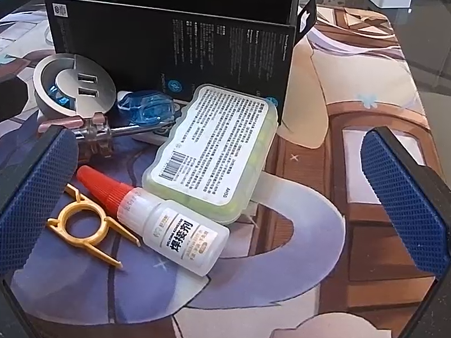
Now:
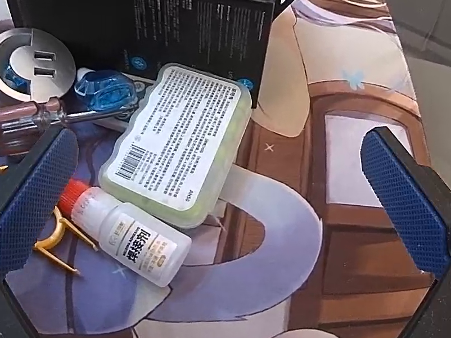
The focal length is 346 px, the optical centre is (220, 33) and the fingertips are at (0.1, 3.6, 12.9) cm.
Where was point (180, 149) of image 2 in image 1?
[217, 154]
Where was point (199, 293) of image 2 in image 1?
[235, 283]
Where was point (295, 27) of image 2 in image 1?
[312, 57]
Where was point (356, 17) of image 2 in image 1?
[367, 47]
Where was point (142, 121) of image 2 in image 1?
[182, 131]
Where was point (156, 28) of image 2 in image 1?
[192, 52]
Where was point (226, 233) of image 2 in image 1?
[259, 229]
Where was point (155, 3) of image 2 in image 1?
[192, 30]
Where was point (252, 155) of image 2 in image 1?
[279, 163]
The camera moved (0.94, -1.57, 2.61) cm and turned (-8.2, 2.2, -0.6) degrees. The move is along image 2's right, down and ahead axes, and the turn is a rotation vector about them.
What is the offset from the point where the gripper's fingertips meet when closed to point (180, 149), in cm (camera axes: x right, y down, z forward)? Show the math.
Same point in image 1: (217, 154)
Lens distortion: small
Corrected for the turn = (217, 154) rotated by (8.2, -2.2, 0.6) degrees = (203, 101)
Disparity in y = 101 - 149 = -48 px
Pixels from centre = 101 - 33 = 68 px
Depth = (focal length * move down - pixels from centre * move ahead) / disparity = (346 * (-1.57) - 68 * 2.61) / (-48) = (-543.22 - 177.48) / (-48) = -720.7 / (-48) = 15.0 cm
Right of the camera ~ -1.8 cm
Down from the camera ~ 5.3 cm
From the fingertips = (right, down, depth) - fingertips = (-1.8, 5.3, 15.0) - (0.1, 3.6, 12.9) = (-1.9, 1.7, 2.1) cm
If I closed now, would that point be between the fingertips? no
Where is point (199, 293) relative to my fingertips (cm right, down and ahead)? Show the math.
Same point in image 1: (235, 283)
Lens distortion: too large to triangulate
Depth ~ 11.5 cm
Right of the camera ~ -0.8 cm
Down from the camera ~ 10.9 cm
From the fingertips = (right, down, depth) - fingertips = (-0.8, 10.9, 11.5) - (0.1, 3.6, 12.9) = (-0.9, 7.3, -1.4) cm
If I closed now, would that point be between the fingertips? no
